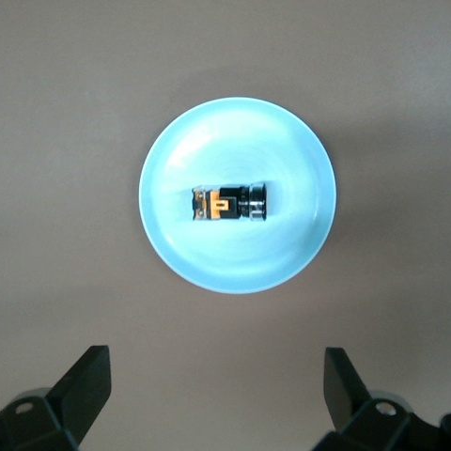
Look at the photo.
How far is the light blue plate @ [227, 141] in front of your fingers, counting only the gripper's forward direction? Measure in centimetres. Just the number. 19.0
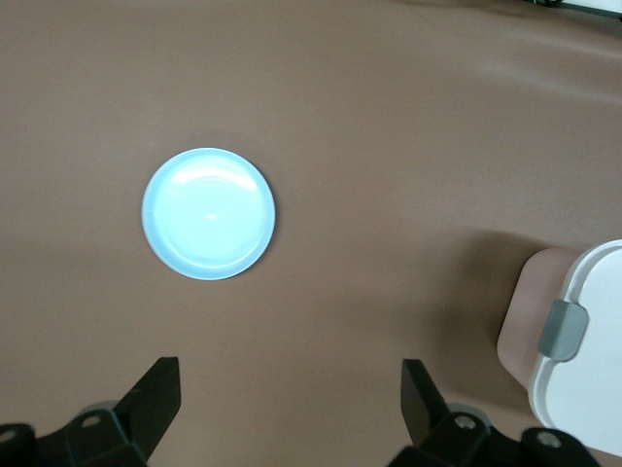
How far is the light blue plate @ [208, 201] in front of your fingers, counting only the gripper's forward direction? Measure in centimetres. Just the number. 38.4
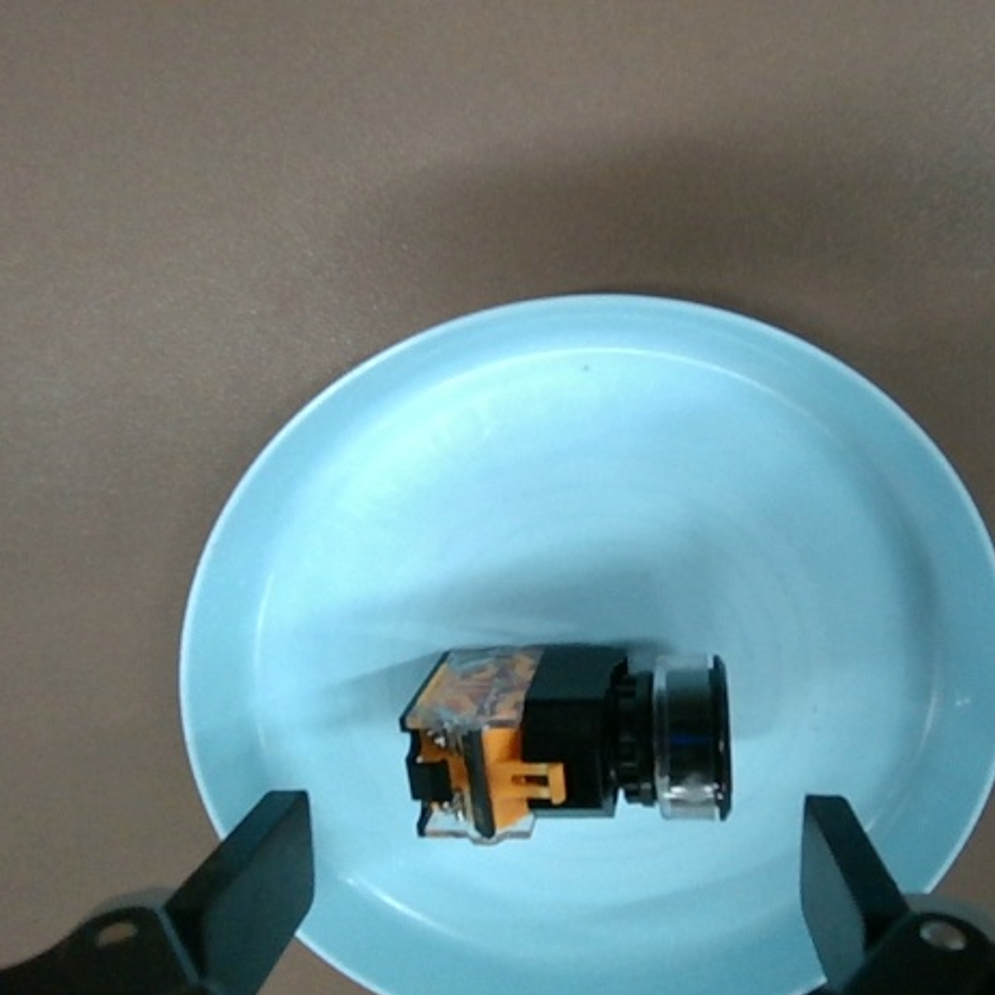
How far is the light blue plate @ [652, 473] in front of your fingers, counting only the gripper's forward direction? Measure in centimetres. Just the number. 2.7
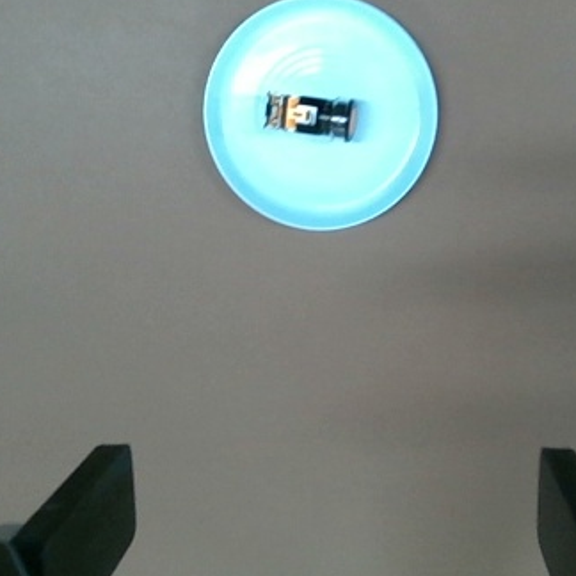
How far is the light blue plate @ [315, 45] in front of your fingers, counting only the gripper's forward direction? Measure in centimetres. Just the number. 40.2
